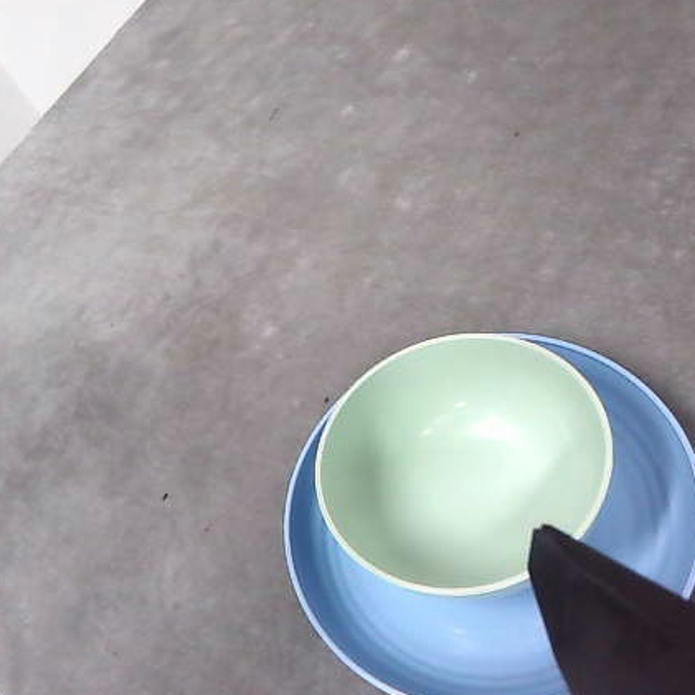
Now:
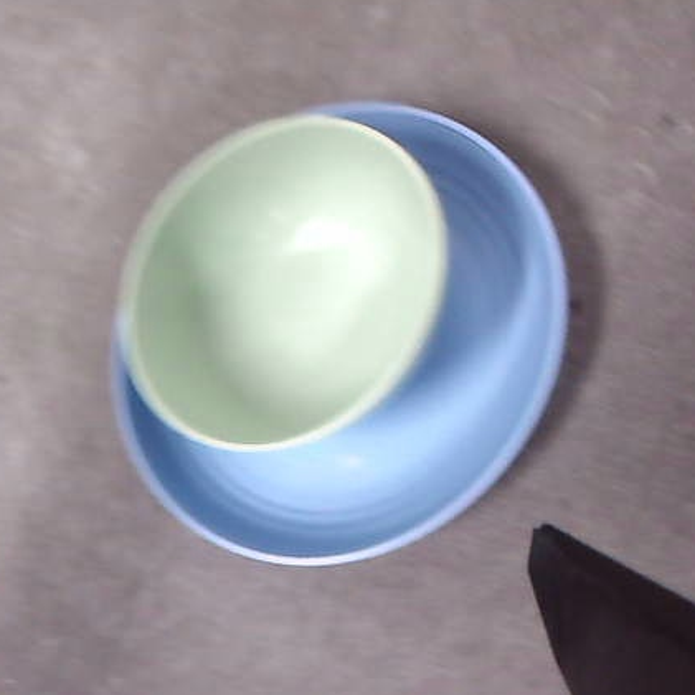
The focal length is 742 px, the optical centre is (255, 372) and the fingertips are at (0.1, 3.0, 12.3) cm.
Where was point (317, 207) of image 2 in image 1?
[492, 407]
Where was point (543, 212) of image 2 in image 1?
[692, 452]
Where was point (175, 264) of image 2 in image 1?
[357, 425]
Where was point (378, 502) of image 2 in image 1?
[513, 675]
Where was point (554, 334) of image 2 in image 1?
out of view
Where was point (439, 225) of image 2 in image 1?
[610, 439]
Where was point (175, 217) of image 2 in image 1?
[366, 387]
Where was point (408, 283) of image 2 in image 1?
[562, 487]
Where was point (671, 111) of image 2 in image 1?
out of view
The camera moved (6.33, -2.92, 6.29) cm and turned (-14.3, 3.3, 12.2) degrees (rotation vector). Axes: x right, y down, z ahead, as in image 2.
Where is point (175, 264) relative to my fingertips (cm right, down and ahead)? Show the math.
In image 1: (357, 425)
Lens distortion: small
Without the rotation = (357, 425) rotated by (14.3, -3.3, -12.2) degrees = (304, 221)
Parallax in x = 304 - 175 = 129 px
Pixels from centre = 304 - 255 = 49 px
Depth = (focal length * move right - pixels from centre * move ahead) / parallax = (742 * 6.33 - 49 * 6.29) / 129 = (4696.86 - 308.21) / 129 = 4388.65 / 129 = 34.0 cm
Right of the camera = (x - centre x) * depth / focal length = (175 - 255) * 34.0 / 742 = -3.7 cm
Down from the camera = (y - centre y) * depth / focal length = (264 - 372) * 34.0 / 742 = -4.9 cm
From the fingertips = (right, down, depth) - fingertips = (-3.7, -4.9, 34.0) - (0.1, 3.0, 12.3) = (-3.8, -7.9, 21.7) cm
If I closed now, would that point be between the fingertips? no
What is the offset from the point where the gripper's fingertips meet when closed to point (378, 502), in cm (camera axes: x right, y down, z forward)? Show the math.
In image 1: (513, 675)
Lens distortion: small
Without the rotation = (513, 675) rotated by (14.3, -3.3, -12.2) degrees = (488, 422)
Parallax in x = 488 - 378 = 110 px
Pixels from centre = 488 - 255 = 233 px
Depth = (focal length * move right - pixels from centre * move ahead) / parallax = (742 * 6.33 - 233 * 6.29) / 110 = (4696.86 - 1465.57) / 110 = 3231.29 / 110 = 29.4 cm
Right of the camera = (x - centre x) * depth / focal length = (378 - 255) * 29.4 / 742 = 4.9 cm
Down from the camera = (y - centre y) * depth / focal length = (502 - 372) * 29.4 / 742 = 5.2 cm
From the fingertips = (right, down, depth) - fingertips = (4.9, 5.2, 29.4) - (0.1, 3.0, 12.3) = (4.8, 2.2, 17.1) cm
If I closed now, would that point be between the fingertips? no
